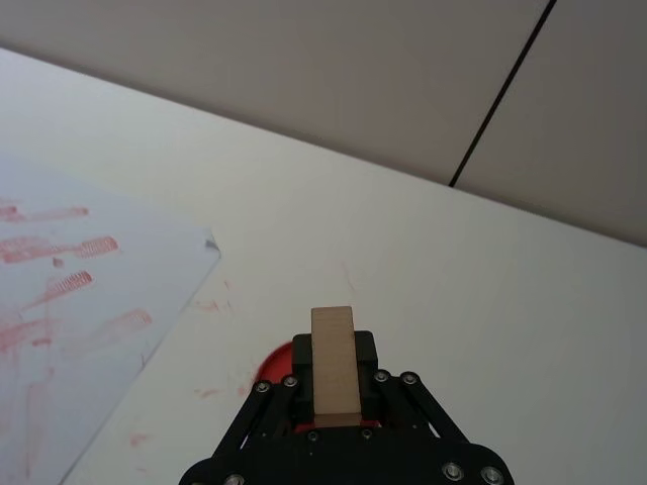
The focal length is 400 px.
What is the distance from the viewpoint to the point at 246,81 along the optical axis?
1.161ft

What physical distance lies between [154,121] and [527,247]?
325mm

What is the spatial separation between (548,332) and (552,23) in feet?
0.73

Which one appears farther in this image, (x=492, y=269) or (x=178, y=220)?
(x=492, y=269)

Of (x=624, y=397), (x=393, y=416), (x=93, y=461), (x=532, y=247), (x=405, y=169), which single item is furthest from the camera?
(x=405, y=169)

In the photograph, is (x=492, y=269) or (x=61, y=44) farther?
(x=61, y=44)

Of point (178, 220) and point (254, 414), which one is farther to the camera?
point (178, 220)

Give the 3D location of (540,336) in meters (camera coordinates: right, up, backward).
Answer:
(0.145, -0.064, -0.267)

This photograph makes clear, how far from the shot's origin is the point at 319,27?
31.5cm

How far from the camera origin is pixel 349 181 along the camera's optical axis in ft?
1.09

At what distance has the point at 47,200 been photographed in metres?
0.24

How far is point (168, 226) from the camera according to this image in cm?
25.1

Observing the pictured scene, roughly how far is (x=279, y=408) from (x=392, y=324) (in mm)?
128

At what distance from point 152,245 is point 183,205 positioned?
0.04 meters

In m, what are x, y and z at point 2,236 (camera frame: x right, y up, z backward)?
(-0.180, 0.003, -0.219)

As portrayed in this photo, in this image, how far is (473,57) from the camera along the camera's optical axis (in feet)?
1.01

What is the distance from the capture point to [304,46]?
12.85 inches

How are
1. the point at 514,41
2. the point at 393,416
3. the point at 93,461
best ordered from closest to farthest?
1. the point at 393,416
2. the point at 93,461
3. the point at 514,41

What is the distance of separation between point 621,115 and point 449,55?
147mm

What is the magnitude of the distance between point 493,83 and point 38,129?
1.138ft

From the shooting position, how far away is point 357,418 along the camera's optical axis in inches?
5.43

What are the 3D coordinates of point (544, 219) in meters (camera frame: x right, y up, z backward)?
(0.201, 0.021, -0.362)

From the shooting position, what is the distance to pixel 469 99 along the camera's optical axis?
329 millimetres
